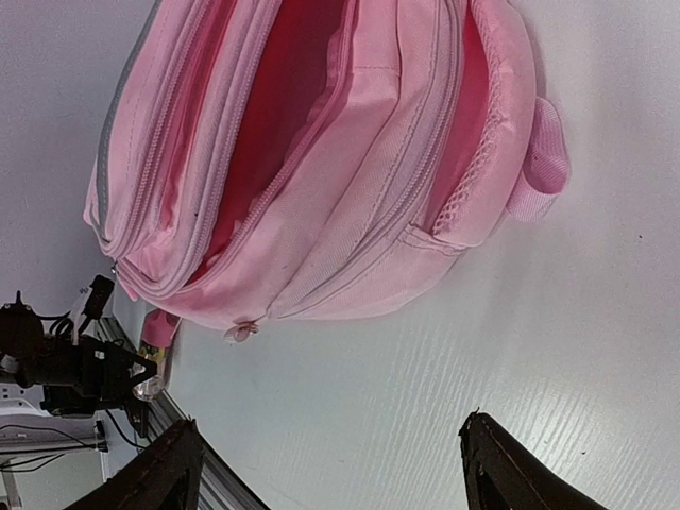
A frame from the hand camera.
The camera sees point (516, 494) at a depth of 6.4 centimetres.
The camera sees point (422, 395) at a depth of 20.9 centimetres.
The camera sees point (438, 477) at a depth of 19.3 centimetres.
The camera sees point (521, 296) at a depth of 17.6 centimetres.
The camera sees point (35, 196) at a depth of 49.9 centimetres.
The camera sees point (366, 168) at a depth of 14.1 centimetres.
